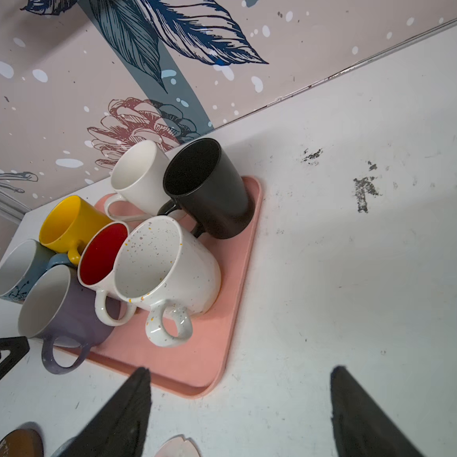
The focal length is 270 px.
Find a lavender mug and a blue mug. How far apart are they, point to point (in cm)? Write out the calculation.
Lavender mug: at (58, 319), depth ≈ 30.8 cm
Blue mug: at (32, 263), depth ≈ 35.4 cm
Offset across the image ≈ 8.6 cm
Depth offset = 35.4 - 30.8 = 4.6 cm
Straight-line distance = √(offset across the image² + depth offset²) = √(8.6² + 4.6²) = 9.8 cm
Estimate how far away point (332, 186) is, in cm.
32.8
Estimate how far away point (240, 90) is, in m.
0.488
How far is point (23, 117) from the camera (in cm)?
54.5
